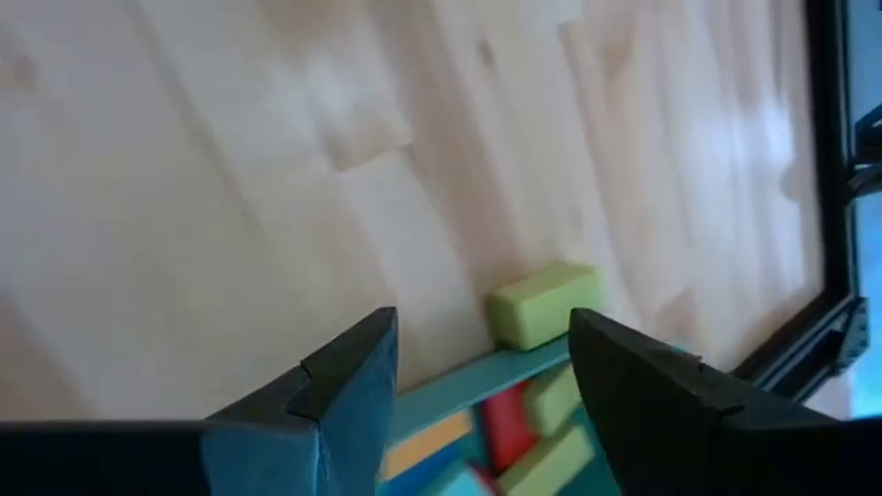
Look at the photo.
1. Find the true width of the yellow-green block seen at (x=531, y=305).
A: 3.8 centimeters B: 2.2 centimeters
A
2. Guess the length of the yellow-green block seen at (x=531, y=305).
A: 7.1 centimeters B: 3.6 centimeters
A
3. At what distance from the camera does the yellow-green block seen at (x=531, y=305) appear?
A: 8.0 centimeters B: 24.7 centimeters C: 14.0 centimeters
B
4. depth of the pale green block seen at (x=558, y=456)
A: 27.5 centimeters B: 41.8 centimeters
A
